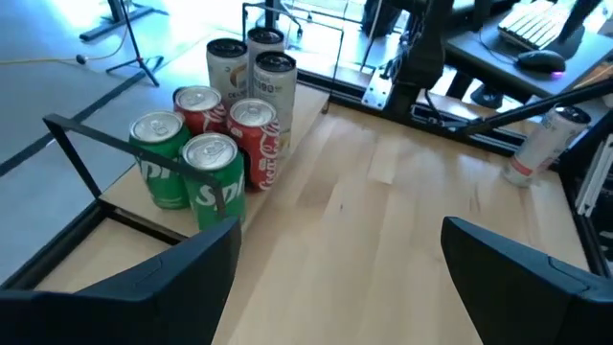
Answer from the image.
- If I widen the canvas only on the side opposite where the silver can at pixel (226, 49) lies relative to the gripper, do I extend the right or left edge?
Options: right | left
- right
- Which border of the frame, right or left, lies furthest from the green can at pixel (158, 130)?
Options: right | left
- right
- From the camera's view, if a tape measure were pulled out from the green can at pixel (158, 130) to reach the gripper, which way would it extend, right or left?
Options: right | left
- right
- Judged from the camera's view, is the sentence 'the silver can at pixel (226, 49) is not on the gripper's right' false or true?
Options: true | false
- true
